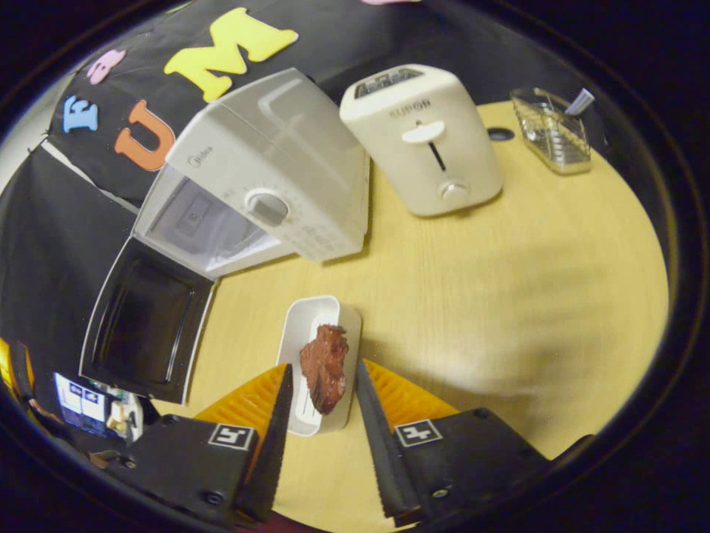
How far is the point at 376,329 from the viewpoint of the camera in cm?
24.0

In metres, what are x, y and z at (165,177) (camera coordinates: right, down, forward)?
(-0.222, -0.128, 0.199)

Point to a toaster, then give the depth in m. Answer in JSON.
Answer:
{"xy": [422, 136], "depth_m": 0.162}

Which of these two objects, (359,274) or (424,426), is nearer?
(424,426)

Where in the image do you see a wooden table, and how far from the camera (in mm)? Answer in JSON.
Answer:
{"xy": [503, 282], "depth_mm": 200}

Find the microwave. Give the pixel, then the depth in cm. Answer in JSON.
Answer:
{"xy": [262, 192], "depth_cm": 18.5}

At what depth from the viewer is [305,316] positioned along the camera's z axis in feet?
0.814

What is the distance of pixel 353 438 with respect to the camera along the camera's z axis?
17.2cm

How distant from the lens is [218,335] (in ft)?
1.237

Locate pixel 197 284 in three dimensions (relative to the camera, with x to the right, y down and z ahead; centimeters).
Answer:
(-34.2, 4.4, 43.3)

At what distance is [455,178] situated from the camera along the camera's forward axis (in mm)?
209

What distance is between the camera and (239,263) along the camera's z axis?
15.75 inches

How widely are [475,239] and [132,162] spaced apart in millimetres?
1093

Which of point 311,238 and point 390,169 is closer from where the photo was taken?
point 390,169

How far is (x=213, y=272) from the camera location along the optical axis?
17.37 inches

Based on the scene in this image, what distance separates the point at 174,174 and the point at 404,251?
0.296m

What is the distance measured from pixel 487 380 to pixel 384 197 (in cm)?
30.5

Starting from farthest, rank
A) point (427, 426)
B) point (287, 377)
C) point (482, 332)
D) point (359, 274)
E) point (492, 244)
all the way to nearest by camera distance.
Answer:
1. point (359, 274)
2. point (492, 244)
3. point (482, 332)
4. point (287, 377)
5. point (427, 426)

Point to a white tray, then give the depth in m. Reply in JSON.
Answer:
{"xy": [294, 340], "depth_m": 0.233}

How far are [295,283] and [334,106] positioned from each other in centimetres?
33.5

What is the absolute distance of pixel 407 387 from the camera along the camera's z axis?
0.108 metres
